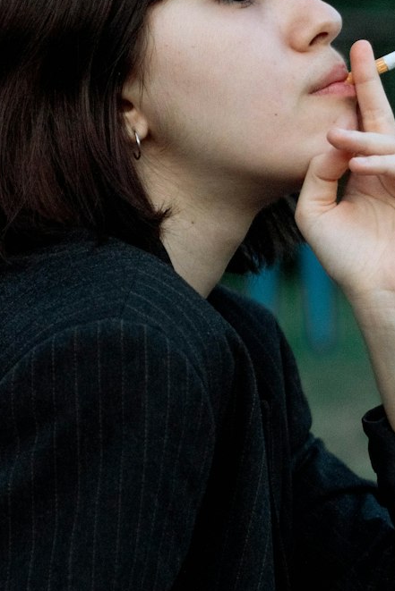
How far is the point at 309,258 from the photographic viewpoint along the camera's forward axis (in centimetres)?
943

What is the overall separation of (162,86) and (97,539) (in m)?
0.55

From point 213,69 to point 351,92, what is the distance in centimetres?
17

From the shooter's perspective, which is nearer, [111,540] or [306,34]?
[111,540]

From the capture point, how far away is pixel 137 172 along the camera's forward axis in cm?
158

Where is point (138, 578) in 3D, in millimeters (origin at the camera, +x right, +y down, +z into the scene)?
(-45, 218, 1194)

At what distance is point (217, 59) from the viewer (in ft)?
5.13

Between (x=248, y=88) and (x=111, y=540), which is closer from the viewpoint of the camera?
(x=111, y=540)

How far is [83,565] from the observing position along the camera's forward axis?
1182 mm

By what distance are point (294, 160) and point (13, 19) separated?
12.8 inches

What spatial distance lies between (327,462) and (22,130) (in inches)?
22.1

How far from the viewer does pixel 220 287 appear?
69.2 inches

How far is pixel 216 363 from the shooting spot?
126cm

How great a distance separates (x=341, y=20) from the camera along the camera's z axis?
5.43ft

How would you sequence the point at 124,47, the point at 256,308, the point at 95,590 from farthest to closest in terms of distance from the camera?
the point at 256,308
the point at 124,47
the point at 95,590

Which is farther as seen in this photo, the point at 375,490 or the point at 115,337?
the point at 375,490

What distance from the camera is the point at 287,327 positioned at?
11224 millimetres

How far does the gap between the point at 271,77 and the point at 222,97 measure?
6 cm

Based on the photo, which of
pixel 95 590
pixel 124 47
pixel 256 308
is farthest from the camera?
pixel 256 308

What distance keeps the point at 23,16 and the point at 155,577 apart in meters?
0.60

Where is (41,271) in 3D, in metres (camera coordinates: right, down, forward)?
(-0.14, -0.02, 1.40)

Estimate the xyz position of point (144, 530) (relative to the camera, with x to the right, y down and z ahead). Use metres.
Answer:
(-0.04, 0.18, 1.20)

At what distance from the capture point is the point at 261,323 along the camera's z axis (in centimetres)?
178
